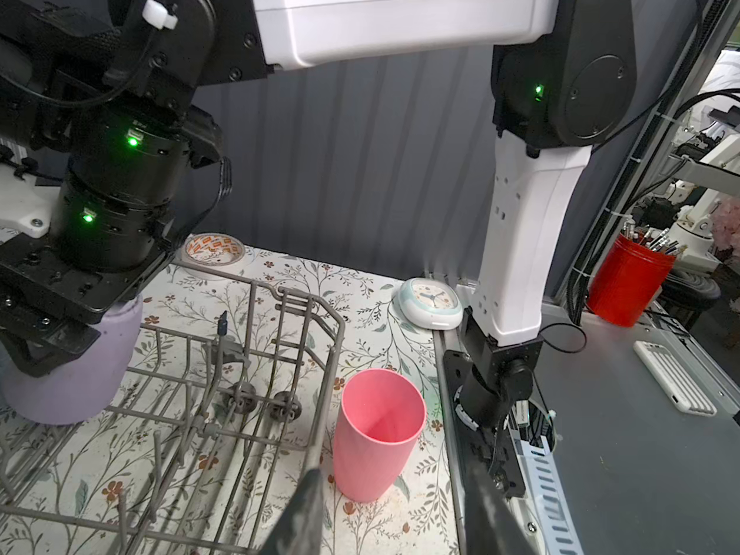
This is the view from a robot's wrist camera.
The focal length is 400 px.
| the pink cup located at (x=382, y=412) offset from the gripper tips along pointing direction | 24 centimeters |
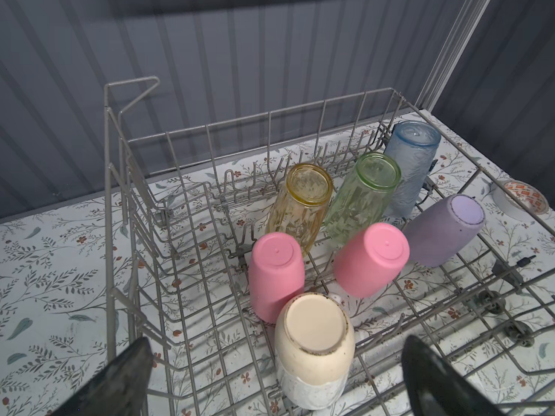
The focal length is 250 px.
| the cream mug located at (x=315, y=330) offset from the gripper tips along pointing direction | 12 centimeters |
